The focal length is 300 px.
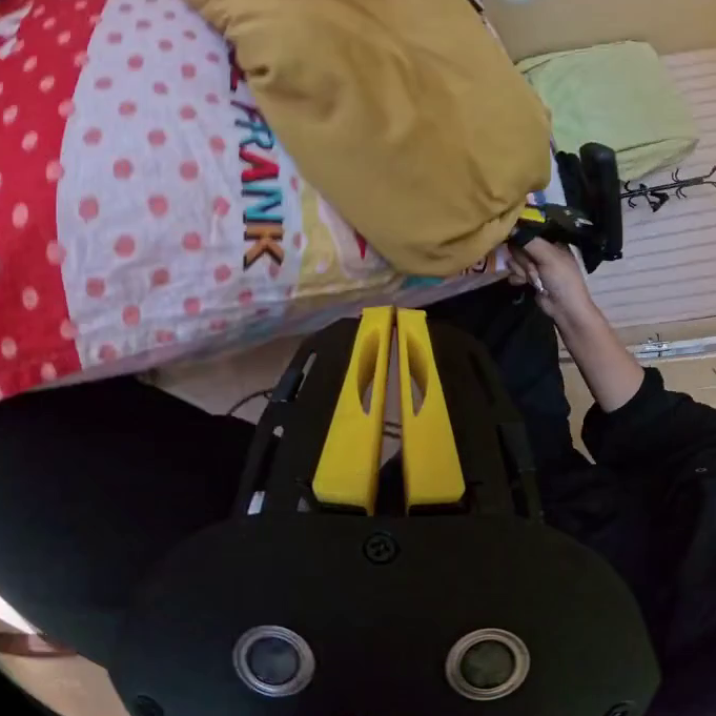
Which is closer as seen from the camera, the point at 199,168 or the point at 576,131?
the point at 199,168

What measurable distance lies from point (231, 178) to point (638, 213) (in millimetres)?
2949

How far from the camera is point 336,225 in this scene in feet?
0.607

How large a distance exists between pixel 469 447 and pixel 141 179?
0.549ft

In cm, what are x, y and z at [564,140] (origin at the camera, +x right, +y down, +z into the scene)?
(149.7, -157.1, 144.9)

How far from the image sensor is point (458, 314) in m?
0.544

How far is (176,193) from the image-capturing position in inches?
4.54

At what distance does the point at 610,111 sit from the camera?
3.692ft

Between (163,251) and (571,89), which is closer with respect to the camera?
(163,251)

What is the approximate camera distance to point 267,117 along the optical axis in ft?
0.429

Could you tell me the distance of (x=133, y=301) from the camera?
0.383 ft

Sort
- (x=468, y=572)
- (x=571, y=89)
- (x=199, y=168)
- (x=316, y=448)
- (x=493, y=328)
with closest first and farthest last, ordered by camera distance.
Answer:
(x=468, y=572)
(x=316, y=448)
(x=199, y=168)
(x=493, y=328)
(x=571, y=89)

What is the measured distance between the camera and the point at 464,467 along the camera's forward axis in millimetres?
69

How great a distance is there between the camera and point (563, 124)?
1391 millimetres

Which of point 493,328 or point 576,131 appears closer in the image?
point 493,328

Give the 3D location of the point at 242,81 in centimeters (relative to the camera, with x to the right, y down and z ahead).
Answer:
(-7.6, -16.0, 12.2)

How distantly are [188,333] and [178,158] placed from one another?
9.3cm

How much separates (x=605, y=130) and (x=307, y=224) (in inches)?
101.03

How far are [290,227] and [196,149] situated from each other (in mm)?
71

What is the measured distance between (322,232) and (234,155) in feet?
0.239

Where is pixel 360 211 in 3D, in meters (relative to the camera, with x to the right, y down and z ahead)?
(0.000, -0.096, 0.182)

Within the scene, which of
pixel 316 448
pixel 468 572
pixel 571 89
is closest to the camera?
pixel 468 572

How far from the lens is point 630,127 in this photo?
109.5 cm
